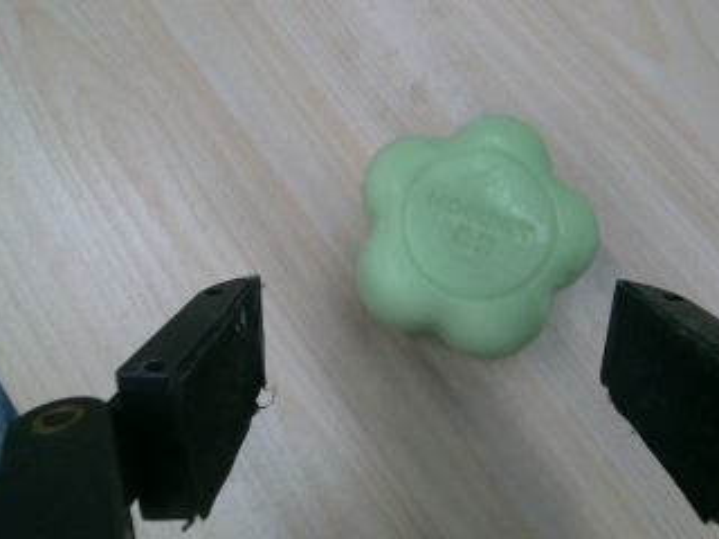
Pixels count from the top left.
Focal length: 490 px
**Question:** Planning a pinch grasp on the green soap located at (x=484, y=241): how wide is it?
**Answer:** 2.3 inches.

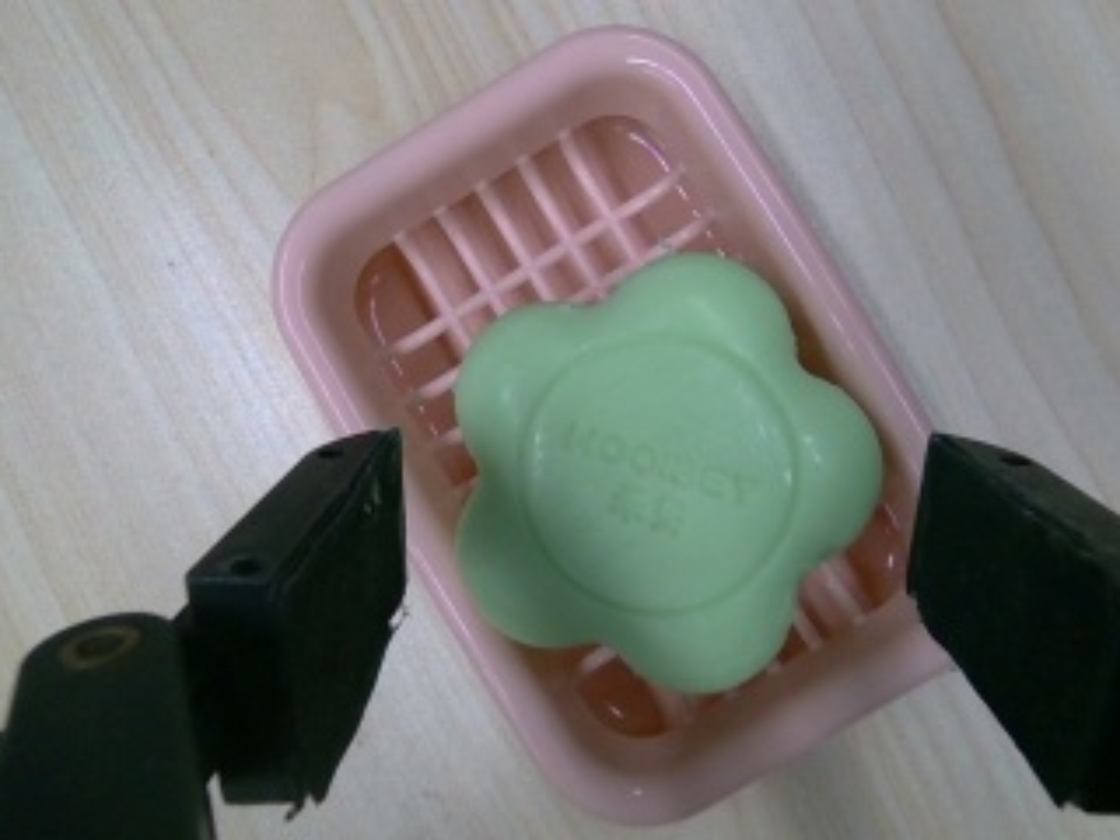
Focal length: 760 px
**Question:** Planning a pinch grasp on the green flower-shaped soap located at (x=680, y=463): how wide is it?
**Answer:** 2.2 inches.

